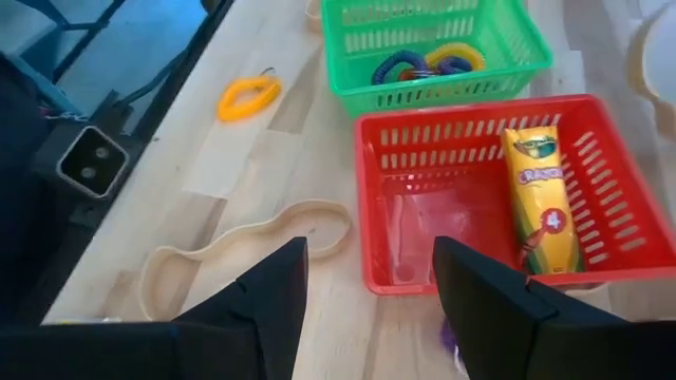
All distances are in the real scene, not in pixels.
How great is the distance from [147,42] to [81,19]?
1.747ft

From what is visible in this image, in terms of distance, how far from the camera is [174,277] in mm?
238

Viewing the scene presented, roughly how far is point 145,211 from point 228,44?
0.192 meters

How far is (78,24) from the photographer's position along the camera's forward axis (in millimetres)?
1891

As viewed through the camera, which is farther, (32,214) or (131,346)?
(32,214)

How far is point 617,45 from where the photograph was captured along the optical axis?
302mm

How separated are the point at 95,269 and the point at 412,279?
22.6 cm

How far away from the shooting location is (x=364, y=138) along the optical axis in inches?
8.72

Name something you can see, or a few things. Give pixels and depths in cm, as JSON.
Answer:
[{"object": "red basket", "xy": [444, 216], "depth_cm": 23.9}, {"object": "yellow crayon packet", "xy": [541, 201], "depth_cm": 20.3}]

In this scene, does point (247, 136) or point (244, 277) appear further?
point (247, 136)

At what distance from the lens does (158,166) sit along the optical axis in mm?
286

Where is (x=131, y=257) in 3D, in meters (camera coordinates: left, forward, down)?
(0.156, 0.248, 0.050)

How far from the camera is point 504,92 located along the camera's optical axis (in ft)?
0.818

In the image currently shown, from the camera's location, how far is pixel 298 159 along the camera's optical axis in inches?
10.86

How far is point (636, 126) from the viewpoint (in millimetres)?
261

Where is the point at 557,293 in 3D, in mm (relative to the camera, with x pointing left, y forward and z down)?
(-43, 68, 21)

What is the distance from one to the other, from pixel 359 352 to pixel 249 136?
190mm

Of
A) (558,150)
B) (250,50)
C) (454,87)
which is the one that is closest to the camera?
(558,150)
